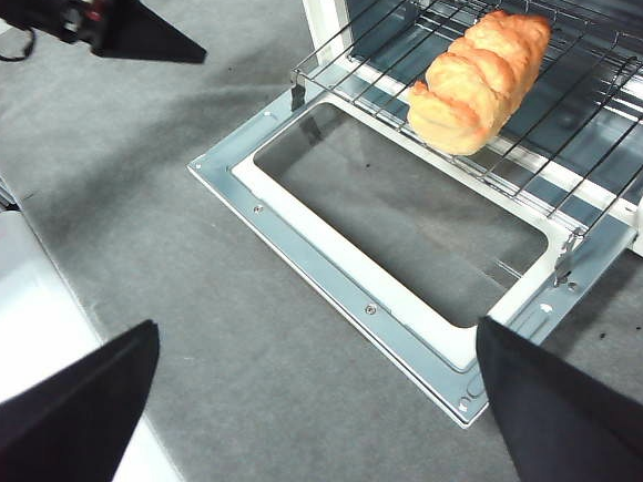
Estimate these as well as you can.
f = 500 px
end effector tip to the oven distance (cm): 27.4
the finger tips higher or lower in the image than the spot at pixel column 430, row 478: higher
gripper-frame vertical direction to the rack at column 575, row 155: down
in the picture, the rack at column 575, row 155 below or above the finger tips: above
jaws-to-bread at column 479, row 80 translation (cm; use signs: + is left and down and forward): (-9.4, -3.9, 19.7)
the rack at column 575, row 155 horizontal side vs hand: right
